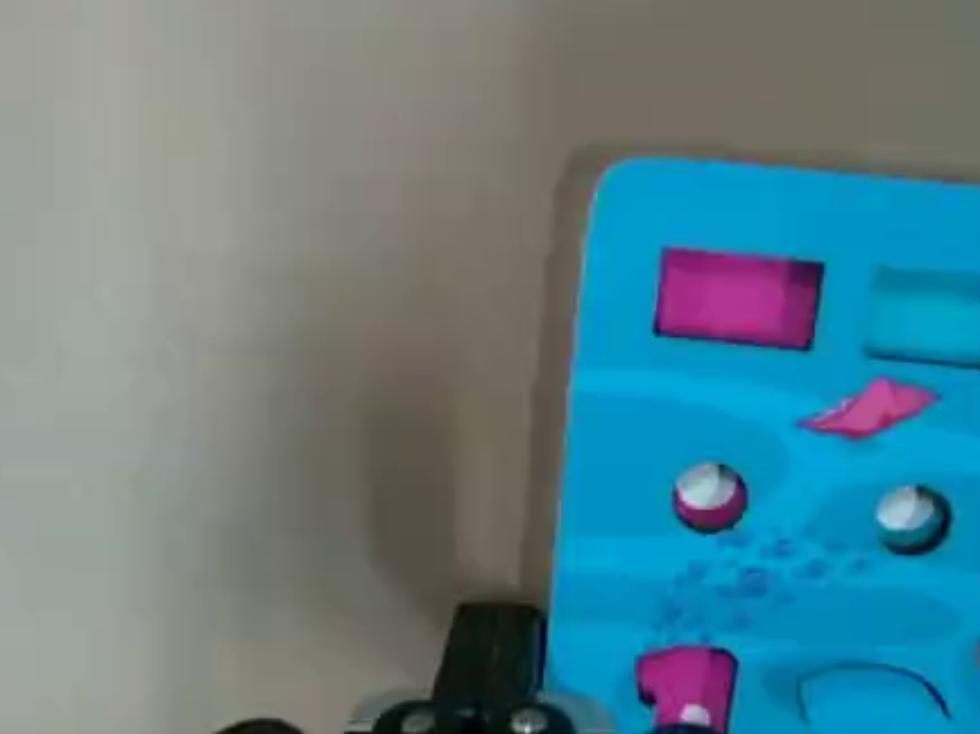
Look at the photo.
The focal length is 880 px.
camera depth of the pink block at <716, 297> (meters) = 0.136
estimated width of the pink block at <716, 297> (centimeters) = 1.3
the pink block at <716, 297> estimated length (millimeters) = 25
